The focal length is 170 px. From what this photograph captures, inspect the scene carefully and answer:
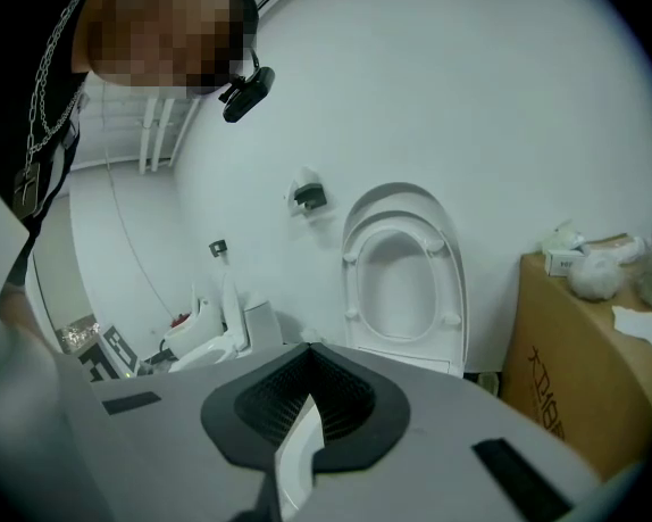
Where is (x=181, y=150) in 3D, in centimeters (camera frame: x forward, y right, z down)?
(155.4, -183.7, -142.4)

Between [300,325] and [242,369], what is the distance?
1137mm

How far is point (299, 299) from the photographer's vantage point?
1.059m

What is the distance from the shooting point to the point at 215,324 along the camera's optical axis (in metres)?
1.483

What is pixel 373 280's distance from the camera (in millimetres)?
554

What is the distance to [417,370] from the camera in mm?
74

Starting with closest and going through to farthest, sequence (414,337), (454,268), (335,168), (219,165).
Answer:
1. (454,268)
2. (414,337)
3. (335,168)
4. (219,165)

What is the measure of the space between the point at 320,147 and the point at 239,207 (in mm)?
769

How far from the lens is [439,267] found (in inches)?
14.90

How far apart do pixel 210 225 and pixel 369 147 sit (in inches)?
62.57

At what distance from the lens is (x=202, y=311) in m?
1.401

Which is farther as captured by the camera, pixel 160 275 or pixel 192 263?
pixel 192 263

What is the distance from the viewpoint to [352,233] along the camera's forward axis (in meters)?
0.508

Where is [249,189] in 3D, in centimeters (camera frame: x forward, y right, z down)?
(102.7, -50.3, -47.6)

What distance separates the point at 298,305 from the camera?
1.084 meters

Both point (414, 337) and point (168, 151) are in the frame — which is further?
point (168, 151)

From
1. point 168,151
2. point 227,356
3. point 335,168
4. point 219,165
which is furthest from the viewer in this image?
point 168,151

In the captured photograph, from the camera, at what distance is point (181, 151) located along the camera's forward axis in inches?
61.38

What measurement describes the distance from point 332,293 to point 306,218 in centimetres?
41.5

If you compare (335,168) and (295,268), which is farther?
(295,268)

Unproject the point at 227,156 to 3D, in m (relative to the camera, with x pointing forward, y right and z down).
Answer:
(1.060, -0.729, -0.790)

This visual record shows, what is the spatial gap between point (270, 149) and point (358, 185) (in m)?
0.568

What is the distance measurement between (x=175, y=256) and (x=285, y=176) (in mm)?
2120
